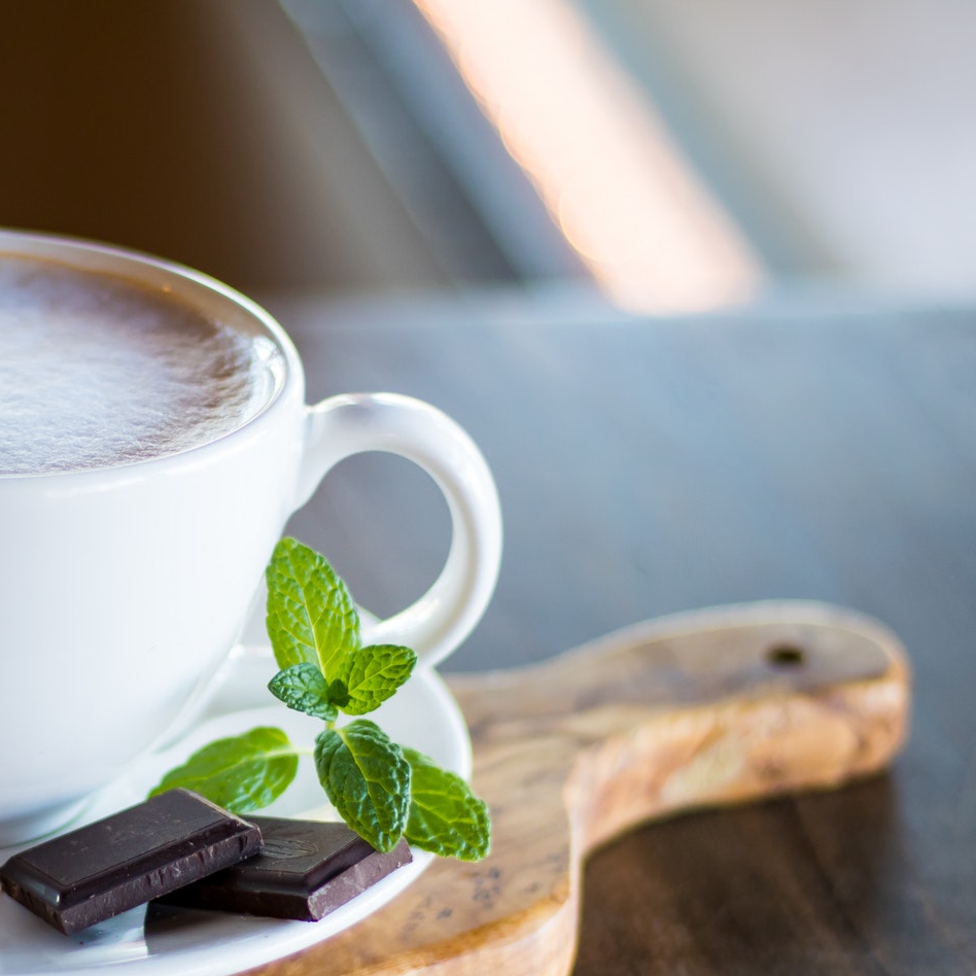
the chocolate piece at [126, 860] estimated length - 3.5 cm.
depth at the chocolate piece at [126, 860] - 37.4 cm.
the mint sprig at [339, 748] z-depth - 39.3 cm.
